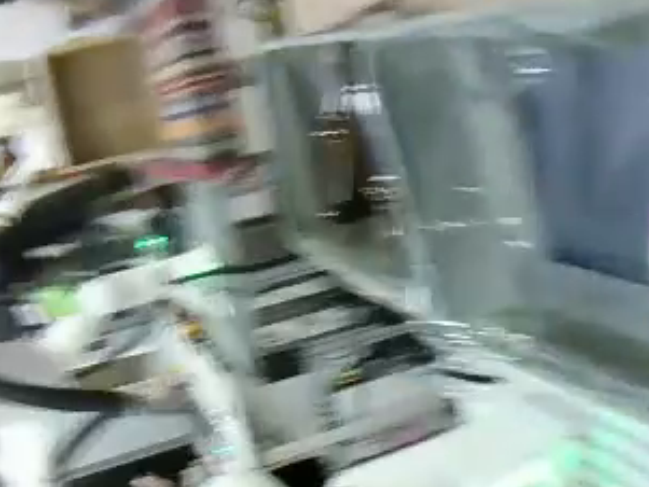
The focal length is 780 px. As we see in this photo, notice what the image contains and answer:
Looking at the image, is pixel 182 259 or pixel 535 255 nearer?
pixel 535 255

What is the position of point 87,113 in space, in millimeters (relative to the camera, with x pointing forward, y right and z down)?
(2309, -731, -414)

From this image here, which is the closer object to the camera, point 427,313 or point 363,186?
point 427,313

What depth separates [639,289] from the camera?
46.6 cm

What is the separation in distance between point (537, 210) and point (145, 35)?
6.249 ft

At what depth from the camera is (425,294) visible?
541 mm

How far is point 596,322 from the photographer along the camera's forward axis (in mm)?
497

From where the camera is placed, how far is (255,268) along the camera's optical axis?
2.24 m

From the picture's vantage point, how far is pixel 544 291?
54.7 centimetres

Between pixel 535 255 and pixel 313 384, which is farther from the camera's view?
pixel 313 384

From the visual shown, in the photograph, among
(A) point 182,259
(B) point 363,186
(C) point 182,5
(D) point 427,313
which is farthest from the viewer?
(A) point 182,259

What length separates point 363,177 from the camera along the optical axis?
81.8 cm

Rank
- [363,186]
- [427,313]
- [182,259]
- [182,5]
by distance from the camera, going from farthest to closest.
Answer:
[182,259] → [182,5] → [363,186] → [427,313]

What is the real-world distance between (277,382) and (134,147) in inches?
33.57

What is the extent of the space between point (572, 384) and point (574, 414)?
1.299 feet

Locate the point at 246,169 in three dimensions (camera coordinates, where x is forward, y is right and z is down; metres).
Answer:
(2.072, -0.209, -0.201)

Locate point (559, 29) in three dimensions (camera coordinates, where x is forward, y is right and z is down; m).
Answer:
(0.355, 0.111, -0.106)

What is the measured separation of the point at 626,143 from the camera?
0.45 m

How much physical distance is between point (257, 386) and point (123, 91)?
1.00 metres

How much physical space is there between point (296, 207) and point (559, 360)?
1.484 ft

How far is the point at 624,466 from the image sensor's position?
2.398ft

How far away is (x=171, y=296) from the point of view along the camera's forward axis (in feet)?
7.51

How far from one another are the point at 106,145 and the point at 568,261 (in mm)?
2032
